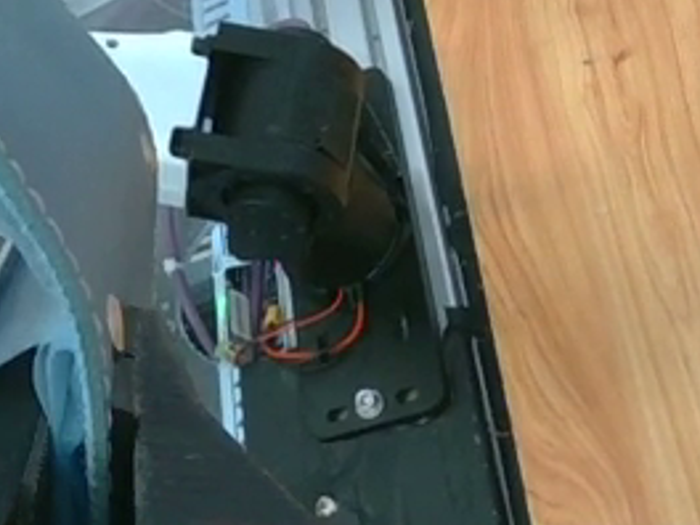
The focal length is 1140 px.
depth reading for the surface at (x=234, y=494) (inches) = 3.4
dist the surface at (x=693, y=287) to the surface at (x=3, y=499) (inches) = 18.0
the surface at (x=693, y=287) z distance from camera (inches) = 20.1
the surface at (x=579, y=258) camera depth (inches) = 21.1
proximity winner the surface at (x=258, y=9) vs the surface at (x=616, y=22) = surface at (x=616, y=22)
